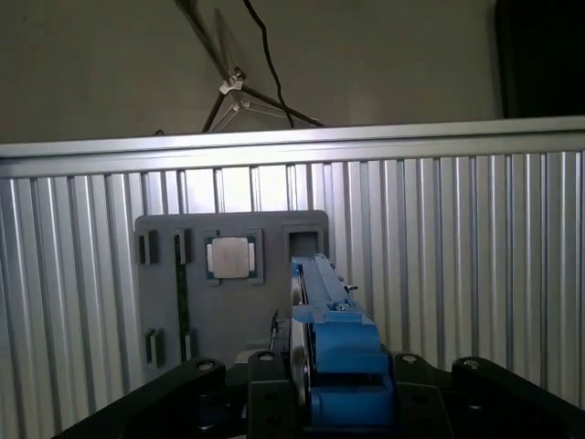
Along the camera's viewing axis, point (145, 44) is 46.6 in out.
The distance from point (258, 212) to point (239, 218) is 0.8 in.
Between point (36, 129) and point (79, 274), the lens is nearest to point (79, 274).
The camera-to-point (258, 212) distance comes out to 15.2 in.
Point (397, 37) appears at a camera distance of 46.5 in.
